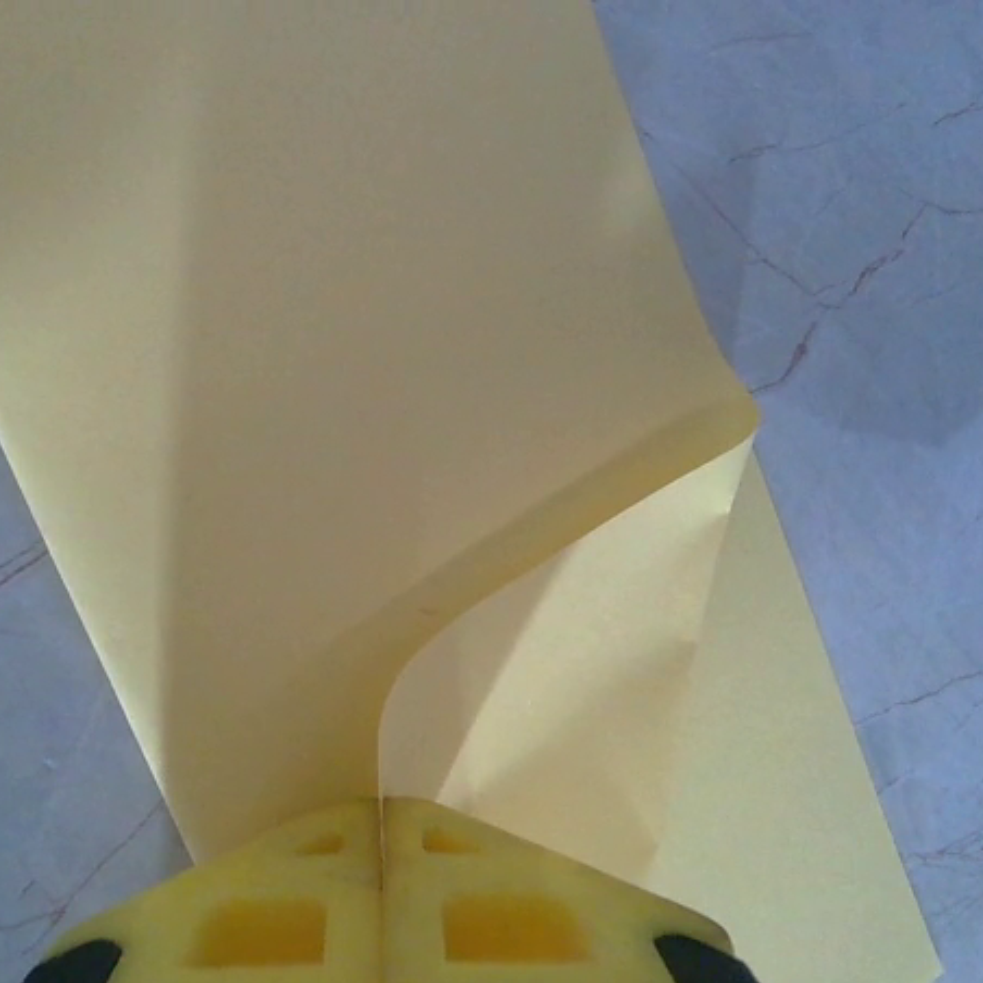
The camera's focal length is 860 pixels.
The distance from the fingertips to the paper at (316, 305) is 60 mm.
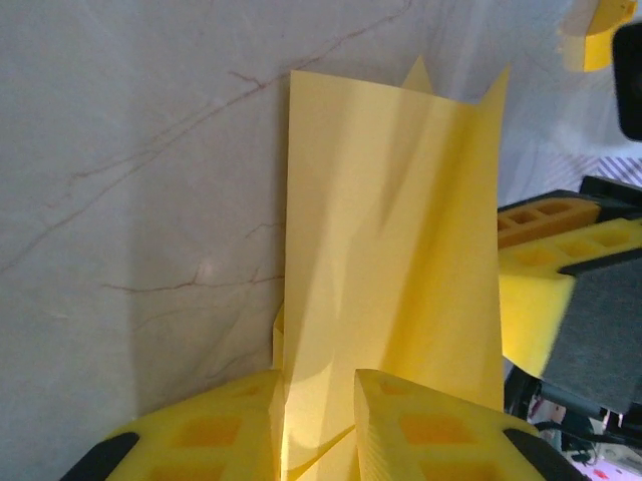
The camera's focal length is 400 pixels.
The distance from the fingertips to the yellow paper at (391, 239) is 46 mm.
